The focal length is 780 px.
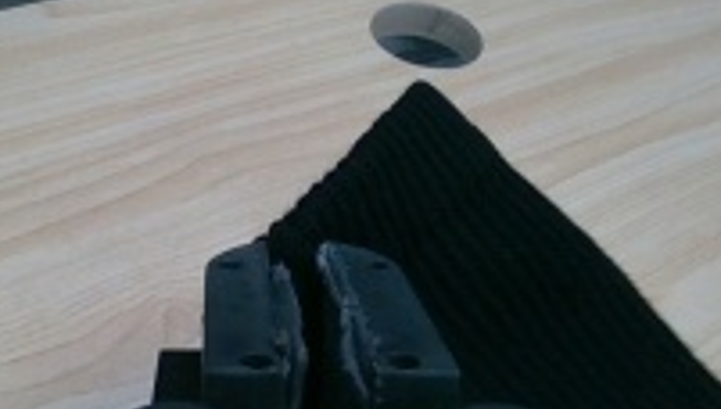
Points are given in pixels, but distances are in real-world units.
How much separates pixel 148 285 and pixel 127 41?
127mm

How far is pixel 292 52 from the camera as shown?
0.33 metres

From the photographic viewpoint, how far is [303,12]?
1.164 feet

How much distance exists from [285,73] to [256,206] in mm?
76

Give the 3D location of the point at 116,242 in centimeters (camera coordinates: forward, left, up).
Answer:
(24.2, 7.9, -1.2)

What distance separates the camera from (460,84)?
1.110ft

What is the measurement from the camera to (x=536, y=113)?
13.19 inches

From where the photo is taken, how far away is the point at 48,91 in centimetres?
28.6

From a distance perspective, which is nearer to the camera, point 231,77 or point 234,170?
point 234,170

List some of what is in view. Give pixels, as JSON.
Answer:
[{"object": "ribbed cuff", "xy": [539, 281]}]

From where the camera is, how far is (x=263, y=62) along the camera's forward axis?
32.4 cm

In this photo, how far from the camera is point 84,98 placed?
11.29 inches

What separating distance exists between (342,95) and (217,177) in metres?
0.07

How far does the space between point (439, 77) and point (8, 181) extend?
0.590 ft

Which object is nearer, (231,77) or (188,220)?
(188,220)

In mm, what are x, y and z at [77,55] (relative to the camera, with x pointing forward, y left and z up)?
(304, 114, 60)

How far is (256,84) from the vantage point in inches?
12.31

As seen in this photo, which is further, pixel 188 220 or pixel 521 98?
pixel 521 98
